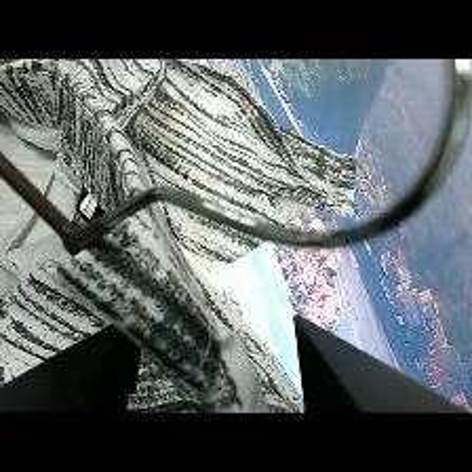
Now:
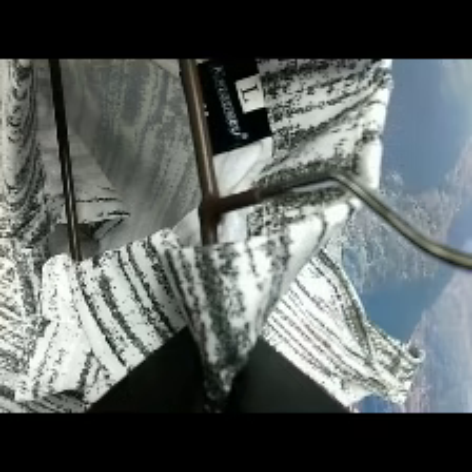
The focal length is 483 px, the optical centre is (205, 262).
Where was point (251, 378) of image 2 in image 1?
on the gripper
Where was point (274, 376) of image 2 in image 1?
on the gripper
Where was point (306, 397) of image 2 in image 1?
on the gripper
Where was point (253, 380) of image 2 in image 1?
on the gripper
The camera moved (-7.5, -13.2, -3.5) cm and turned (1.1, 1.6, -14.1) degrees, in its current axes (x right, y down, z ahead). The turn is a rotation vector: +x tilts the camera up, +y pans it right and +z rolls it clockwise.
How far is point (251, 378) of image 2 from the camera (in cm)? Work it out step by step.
Match in image 1: it moves with the camera, so can't triangulate
Depth by eye ~ 9.6 cm
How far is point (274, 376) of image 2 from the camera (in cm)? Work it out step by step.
Match in image 1: it moves with the camera, so can't triangulate
Depth by eye ~ 9.4 cm
